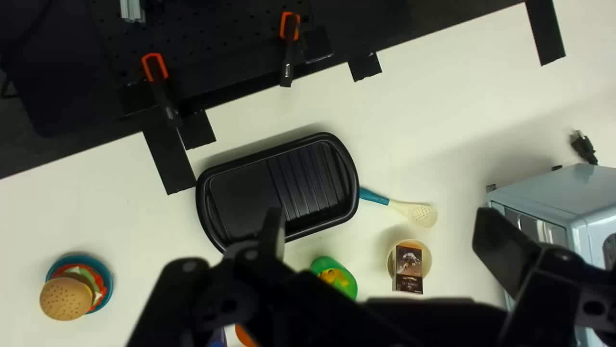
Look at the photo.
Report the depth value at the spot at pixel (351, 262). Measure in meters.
~0.626 m.

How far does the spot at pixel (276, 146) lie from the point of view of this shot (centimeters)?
~57.9 cm.

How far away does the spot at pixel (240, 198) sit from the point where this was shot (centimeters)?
~58.3 cm.

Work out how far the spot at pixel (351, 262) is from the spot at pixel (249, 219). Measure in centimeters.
~19.6 cm.

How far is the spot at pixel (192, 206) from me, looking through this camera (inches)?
~23.2 in.

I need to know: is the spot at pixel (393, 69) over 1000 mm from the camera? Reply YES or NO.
NO.

